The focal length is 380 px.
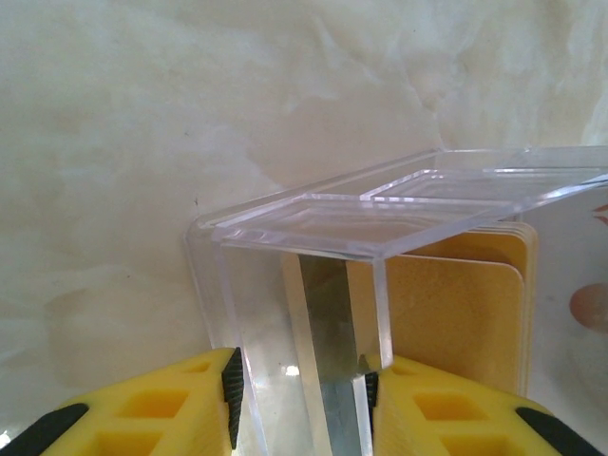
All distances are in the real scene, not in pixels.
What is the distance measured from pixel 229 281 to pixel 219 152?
1.30 inches

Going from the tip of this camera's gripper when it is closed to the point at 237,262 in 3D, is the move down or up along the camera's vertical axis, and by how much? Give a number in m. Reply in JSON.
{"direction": "up", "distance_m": 0.026}

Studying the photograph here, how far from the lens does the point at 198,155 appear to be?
0.287ft

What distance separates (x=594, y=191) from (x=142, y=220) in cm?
10.0

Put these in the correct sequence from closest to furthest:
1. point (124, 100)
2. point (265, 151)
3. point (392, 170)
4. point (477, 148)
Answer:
point (124, 100) → point (265, 151) → point (392, 170) → point (477, 148)

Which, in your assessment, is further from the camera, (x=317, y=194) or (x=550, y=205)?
(x=317, y=194)

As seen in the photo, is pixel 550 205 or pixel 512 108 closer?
pixel 550 205

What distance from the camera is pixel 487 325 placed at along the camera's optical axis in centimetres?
7.4

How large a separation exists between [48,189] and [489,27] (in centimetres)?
15.4

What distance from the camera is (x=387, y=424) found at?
0.068 meters

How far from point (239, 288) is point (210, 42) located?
0.060 metres

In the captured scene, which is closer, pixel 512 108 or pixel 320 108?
pixel 320 108

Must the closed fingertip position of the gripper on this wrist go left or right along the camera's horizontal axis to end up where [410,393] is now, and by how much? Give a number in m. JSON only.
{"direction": "right", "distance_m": 0.020}

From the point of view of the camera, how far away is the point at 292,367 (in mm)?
114

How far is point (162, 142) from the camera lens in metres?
0.083

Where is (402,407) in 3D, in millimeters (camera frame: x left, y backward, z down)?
(-18, -63, 30)

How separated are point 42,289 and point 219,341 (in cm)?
4.4

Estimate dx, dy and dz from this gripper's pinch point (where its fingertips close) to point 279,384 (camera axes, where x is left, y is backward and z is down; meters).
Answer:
(0.006, -0.020, 0.012)

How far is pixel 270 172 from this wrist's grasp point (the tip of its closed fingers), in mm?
51

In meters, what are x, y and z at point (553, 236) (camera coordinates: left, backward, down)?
(-0.060, -0.087, 0.001)

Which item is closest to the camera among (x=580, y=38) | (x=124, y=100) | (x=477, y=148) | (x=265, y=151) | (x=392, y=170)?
(x=124, y=100)

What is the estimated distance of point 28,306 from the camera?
0.244ft

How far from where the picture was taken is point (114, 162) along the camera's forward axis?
7.8 cm

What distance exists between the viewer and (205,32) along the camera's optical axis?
8.3cm

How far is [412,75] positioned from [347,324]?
0.083m

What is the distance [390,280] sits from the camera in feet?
0.271

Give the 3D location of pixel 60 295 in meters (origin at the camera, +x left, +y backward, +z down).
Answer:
(0.049, -0.077, 0.013)
